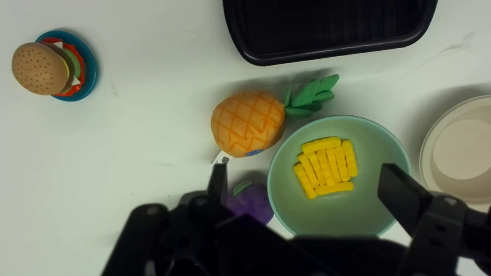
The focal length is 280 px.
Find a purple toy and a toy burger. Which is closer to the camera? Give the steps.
Purple toy: pixel (252, 201), depth ≈ 38.5 cm
Toy burger: pixel (42, 68), depth ≈ 34.9 cm
Depths: 34.9 < 38.5
Closer: toy burger
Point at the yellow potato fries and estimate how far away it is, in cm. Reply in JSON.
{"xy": [325, 165], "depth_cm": 39.7}
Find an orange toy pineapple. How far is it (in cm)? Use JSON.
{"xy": [247, 122], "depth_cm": 33.5}
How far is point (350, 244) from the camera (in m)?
0.093
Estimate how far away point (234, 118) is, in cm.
33.9
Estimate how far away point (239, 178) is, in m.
0.433
